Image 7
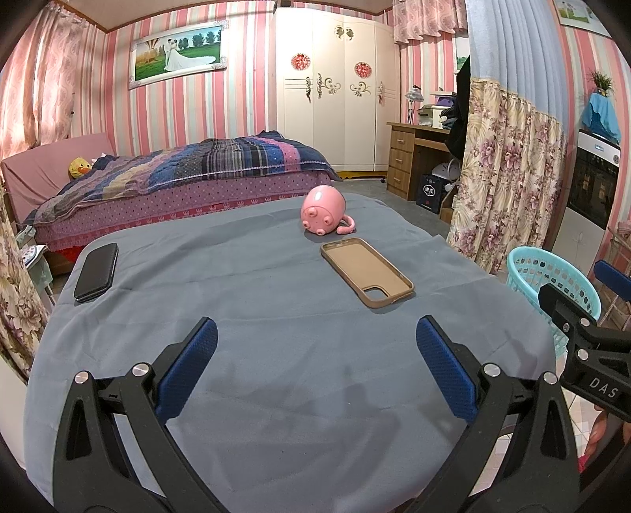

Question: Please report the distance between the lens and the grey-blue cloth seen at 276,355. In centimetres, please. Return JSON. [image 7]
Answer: {"answer_cm": 22.0}

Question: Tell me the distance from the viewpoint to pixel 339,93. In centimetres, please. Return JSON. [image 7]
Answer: {"answer_cm": 235.5}

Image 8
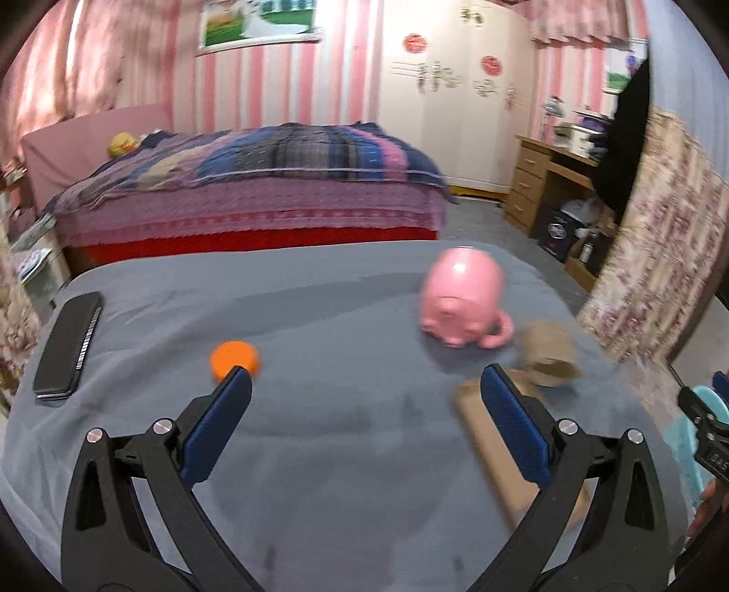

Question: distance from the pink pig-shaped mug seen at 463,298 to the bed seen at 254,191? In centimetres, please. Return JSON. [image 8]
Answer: {"answer_cm": 99.0}

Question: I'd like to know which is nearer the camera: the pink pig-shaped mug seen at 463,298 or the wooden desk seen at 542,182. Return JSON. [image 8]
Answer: {"answer": "pink pig-shaped mug"}

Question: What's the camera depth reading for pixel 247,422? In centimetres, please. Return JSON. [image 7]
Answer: {"answer_cm": 15.6}

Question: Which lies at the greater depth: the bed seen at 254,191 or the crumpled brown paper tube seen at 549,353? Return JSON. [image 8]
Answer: {"answer": "bed"}

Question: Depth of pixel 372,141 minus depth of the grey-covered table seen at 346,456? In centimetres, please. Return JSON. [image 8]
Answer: {"answer_cm": 98.9}

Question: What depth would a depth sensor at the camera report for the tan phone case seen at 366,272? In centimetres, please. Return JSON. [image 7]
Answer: {"answer_cm": 33.7}

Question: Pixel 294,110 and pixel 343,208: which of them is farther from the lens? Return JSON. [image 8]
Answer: {"answer": "pixel 294,110"}

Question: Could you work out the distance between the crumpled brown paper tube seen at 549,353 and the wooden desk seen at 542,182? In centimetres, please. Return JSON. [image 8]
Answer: {"answer_cm": 199.3}

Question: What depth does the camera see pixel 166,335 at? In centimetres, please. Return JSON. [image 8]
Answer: {"answer_cm": 22.2}

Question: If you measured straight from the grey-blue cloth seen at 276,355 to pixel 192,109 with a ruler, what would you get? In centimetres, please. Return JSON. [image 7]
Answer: {"answer_cm": 326.5}

